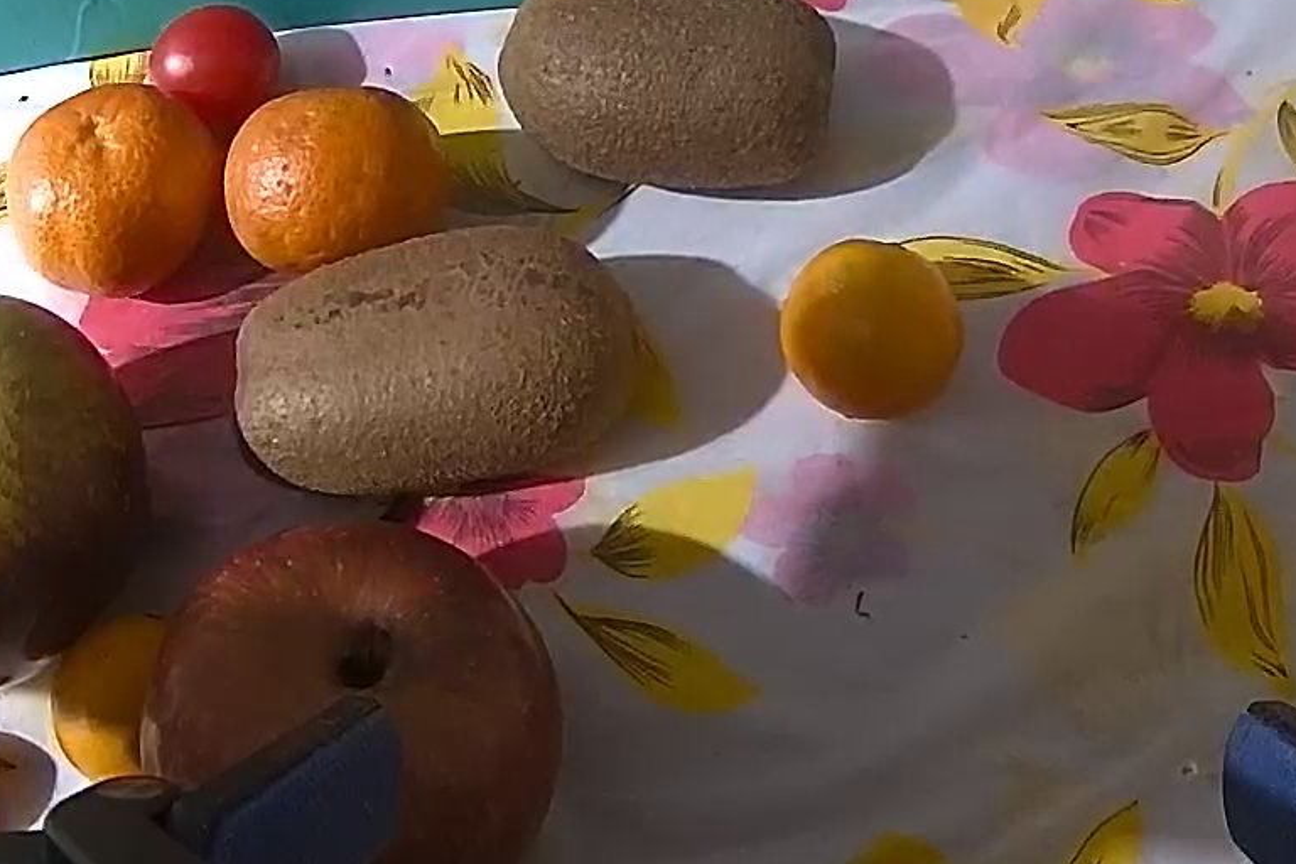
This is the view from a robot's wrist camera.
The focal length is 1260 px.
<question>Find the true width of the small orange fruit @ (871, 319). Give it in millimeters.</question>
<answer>roughly 32 mm</answer>
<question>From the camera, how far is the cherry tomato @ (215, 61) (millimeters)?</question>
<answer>roughly 240 mm</answer>
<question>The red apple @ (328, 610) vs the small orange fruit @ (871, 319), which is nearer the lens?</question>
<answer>the red apple</answer>
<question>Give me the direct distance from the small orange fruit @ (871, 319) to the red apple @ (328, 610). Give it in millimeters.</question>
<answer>roughly 103 mm</answer>
